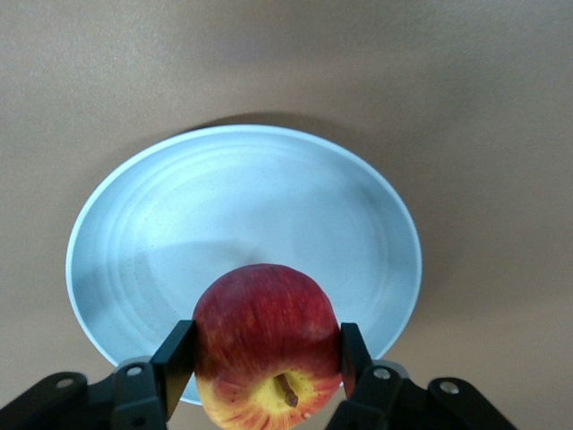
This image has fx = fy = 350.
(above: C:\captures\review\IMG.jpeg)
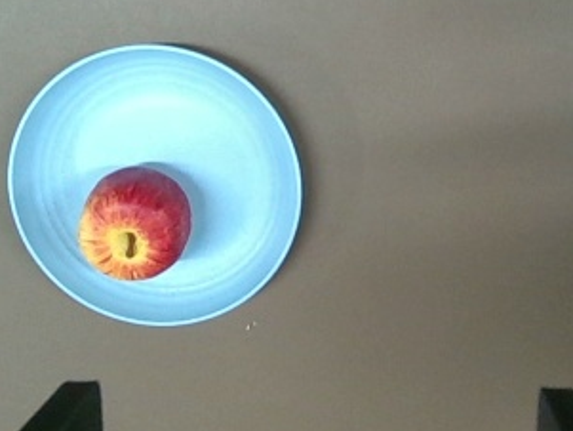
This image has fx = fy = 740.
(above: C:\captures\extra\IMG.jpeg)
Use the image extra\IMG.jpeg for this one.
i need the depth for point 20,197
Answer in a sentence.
From the look of it, point 20,197 is 52cm from the camera.
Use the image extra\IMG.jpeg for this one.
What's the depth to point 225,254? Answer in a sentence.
The range from the camera to point 225,254 is 54cm.
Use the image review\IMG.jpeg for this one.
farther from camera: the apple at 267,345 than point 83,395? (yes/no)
Yes.
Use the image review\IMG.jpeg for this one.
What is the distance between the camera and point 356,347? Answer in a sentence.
The z-distance from the camera to point 356,347 is 13cm.
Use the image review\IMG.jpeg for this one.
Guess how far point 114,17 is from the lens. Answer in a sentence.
The image puts point 114,17 at a depth of 15cm.
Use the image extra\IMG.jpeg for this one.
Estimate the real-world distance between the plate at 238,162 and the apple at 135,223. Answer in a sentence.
Measured in 3D, the distance from the plate at 238,162 to the apple at 135,223 is 9cm.
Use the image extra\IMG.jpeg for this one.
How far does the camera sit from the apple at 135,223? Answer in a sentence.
In camera coordinates, the apple at 135,223 has a depth of 48cm.
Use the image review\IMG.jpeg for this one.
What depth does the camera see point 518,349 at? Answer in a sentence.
Point 518,349 has a depth from the camera of 28cm.
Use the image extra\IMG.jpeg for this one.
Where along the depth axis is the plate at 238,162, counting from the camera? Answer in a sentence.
In camera coordinates, the plate at 238,162 has a depth of 52cm.
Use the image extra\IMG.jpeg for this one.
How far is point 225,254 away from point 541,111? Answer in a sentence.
distance from point 225,254 to point 541,111 is roughly 25cm
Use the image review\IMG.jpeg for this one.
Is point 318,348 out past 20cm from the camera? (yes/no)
No.
